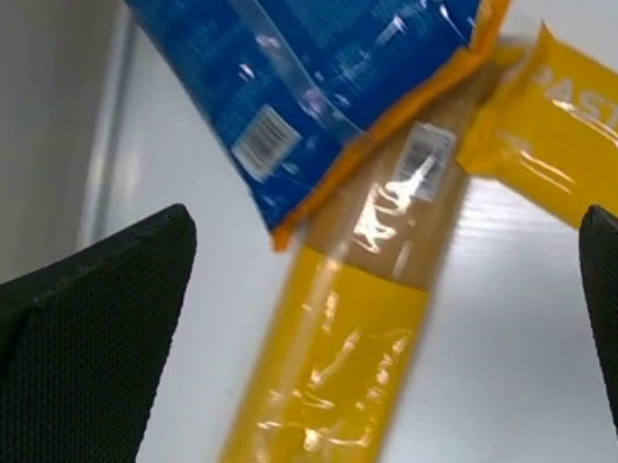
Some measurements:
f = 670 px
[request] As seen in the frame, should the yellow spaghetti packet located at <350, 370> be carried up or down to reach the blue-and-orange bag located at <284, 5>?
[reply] up
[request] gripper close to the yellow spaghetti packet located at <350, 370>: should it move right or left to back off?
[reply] right
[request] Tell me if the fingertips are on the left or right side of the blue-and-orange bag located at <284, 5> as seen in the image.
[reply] right
